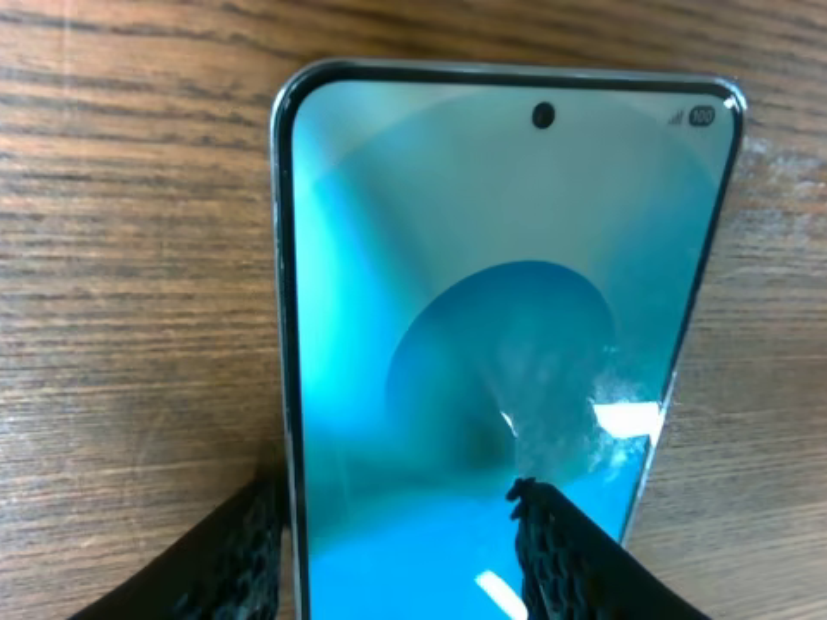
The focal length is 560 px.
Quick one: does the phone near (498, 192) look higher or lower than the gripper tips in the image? higher
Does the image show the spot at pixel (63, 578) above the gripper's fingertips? no
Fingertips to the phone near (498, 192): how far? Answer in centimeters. around 5.5 cm
